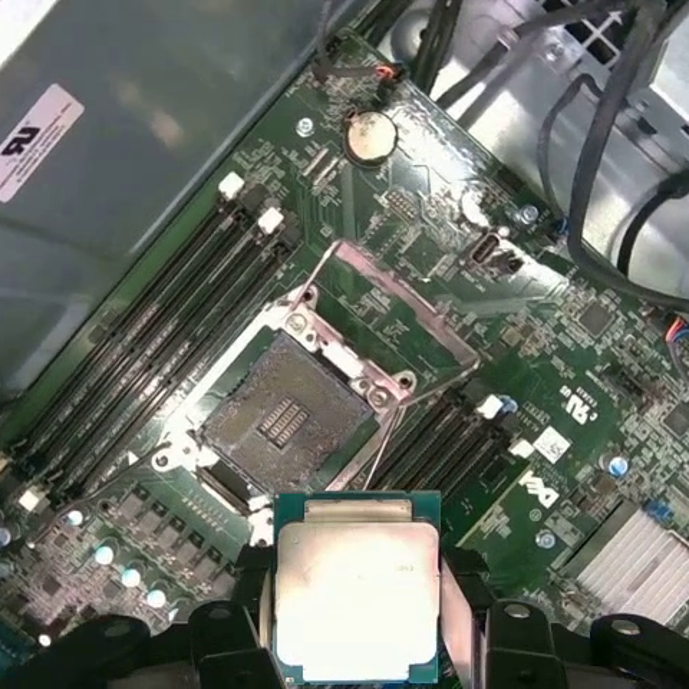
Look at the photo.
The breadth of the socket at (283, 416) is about 4.8 centimetres.
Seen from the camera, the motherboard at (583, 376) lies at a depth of 24.7 centimetres.
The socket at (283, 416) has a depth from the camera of 24.3 centimetres.
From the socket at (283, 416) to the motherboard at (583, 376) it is 13.2 centimetres.
